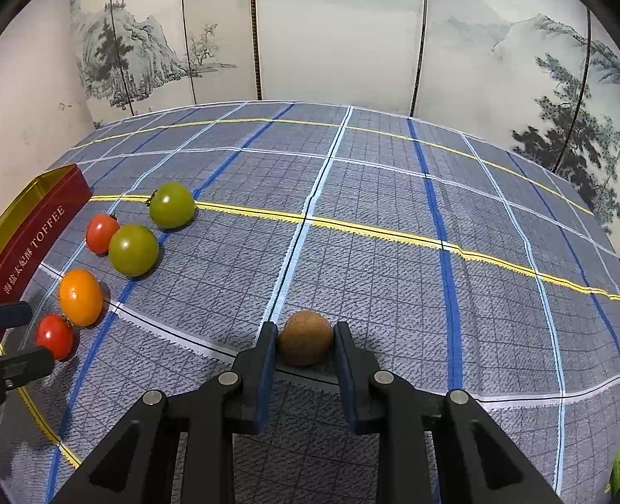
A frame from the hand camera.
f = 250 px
Depth-wise, the spot at (137,330) or the spot at (182,156): which comes first? The spot at (137,330).
Which of the two, the spot at (509,295) or the spot at (125,369), is further from the camera? The spot at (509,295).
Give me the range from the camera to the spot at (306,375). A rough figure will do. 4 inches.
Can you tell how far the spot at (104,383) is from the camera? A rough figure will do. 4 inches.
Compute the depth of the spot at (208,122) in camera coordinates. A rough figure will do. 14 inches.
